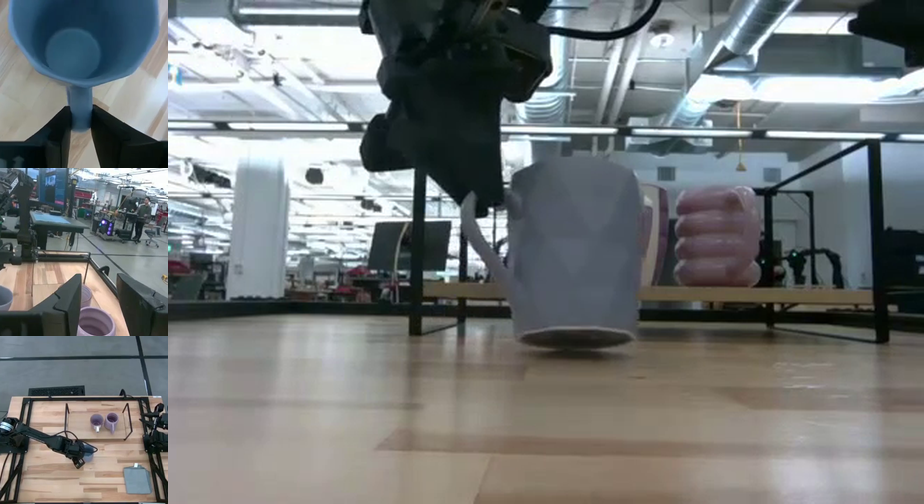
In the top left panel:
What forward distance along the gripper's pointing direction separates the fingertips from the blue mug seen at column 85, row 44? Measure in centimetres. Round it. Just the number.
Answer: 5
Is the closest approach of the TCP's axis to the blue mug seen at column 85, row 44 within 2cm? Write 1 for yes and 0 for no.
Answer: 0
